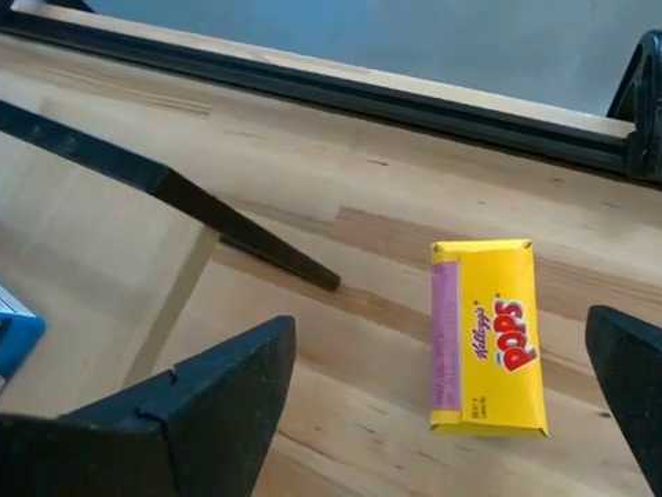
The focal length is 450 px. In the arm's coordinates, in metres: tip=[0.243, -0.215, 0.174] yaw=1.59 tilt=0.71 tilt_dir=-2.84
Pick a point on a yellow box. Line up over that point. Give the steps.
Yellow box: at (484, 338)
Where the gripper would land: (464, 348)
Gap right in the picture ≈ 0.008 m
Gap up in the picture ≈ 0.003 m
Picture right, in the arm's axes = (cos(yaw), sin(yaw)) = (cos(1.59), sin(1.59)) = (-0.019, 1.000)
Picture up, in the arm's axes = (-sin(yaw), cos(yaw)) = (-1.000, -0.019)
Move = gap right * picture right + gap up * picture up = 0.008 * (-0.019, 1.000) + 0.003 * (-1.000, -0.019) = (-0.003, 0.008) m
Goal = tip + move = (0.243, -0.215) + (-0.003, 0.008) = (0.240, -0.207) m
Length of the move = sqrt((-0.003)^2 + 0.008^2) = 0.009 m
Lined up before the move (within 0.02 m)? 0.009 < 0.02, so yes
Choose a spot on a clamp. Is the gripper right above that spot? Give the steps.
Clamp: at (650, 95)
Where the gripper would land: (464, 348)
Gap right in the picture ≈ 0.110 m
Gap up in the picture ≈ 0.154 m
Picture right, in the arm's axes = (cos(yaw), sin(yaw)) = (cos(1.59), sin(1.59)) = (-0.019, 1.000)
Picture up, in the arm's axes = (-sin(yaw), cos(yaw)) = (-1.000, -0.019)
Move = gap right * picture right + gap up * picture up = 0.110 * (-0.019, 1.000) + 0.154 * (-1.000, -0.019) = (-0.156, 0.107) m
Goal = tip + move = (0.243, -0.215) + (-0.156, 0.107) = (0.087, -0.108) m
Length of the move = sqrt((-0.156)^2 + 0.107^2) = 0.189 m
Lined up (within 0.02 m)? 0.189 >= 0.02, so no
